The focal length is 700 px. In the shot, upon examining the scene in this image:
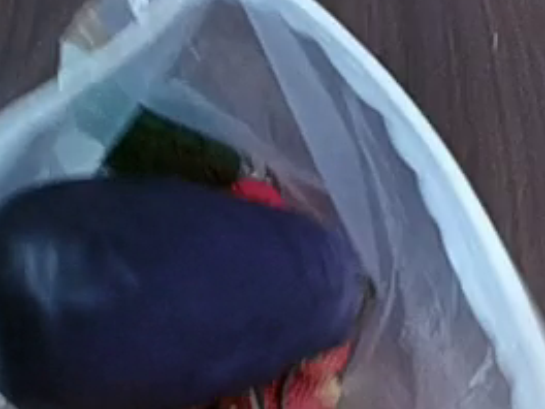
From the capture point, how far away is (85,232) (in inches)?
6.54

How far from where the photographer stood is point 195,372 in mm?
184

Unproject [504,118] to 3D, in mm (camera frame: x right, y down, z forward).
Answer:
(168, -60, 486)

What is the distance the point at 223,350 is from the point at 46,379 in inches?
1.91

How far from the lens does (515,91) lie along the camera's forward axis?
49.9cm

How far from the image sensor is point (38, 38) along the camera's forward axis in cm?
41.5

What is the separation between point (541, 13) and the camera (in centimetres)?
54.6

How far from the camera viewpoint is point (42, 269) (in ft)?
0.523

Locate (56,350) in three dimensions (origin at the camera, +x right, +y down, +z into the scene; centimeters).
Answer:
(-5.2, 3.6, 16.1)

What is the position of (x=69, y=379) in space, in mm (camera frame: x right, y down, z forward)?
(-50, 44, 165)

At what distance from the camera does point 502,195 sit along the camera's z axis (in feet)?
1.505

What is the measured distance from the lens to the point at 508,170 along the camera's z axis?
0.469 meters

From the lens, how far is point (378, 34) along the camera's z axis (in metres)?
0.486
